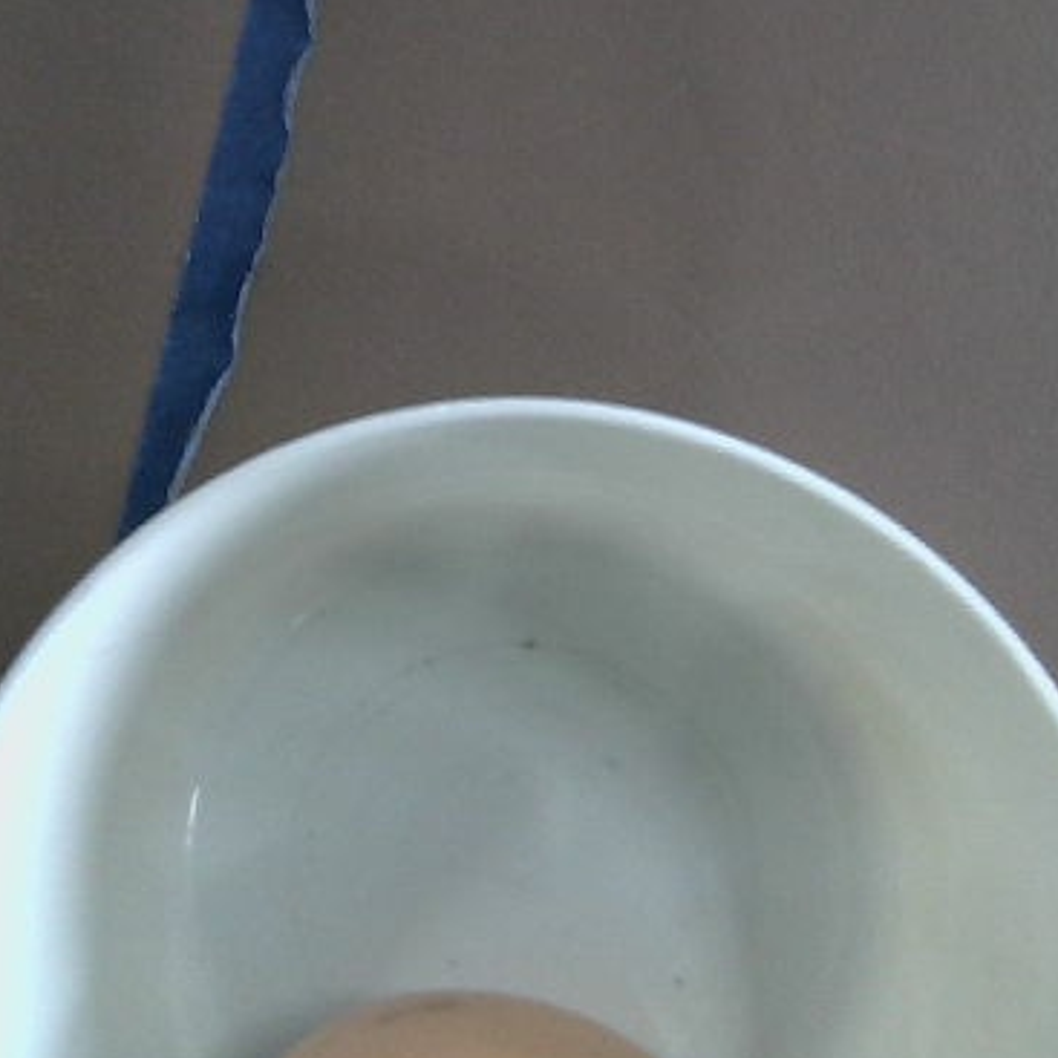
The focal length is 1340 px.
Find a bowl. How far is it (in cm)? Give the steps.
Pixel: (572, 707)
Edges: (536, 402), (536, 996)
Apparent size = 996 - 402 = 594 px
True size: about 7.9 cm
Depth = focal length * true size / apparent size = 1340 * 7.9 / 594 = 17.8 cm
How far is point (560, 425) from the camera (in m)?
0.17
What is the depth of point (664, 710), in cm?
17.5
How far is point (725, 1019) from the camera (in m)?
0.17
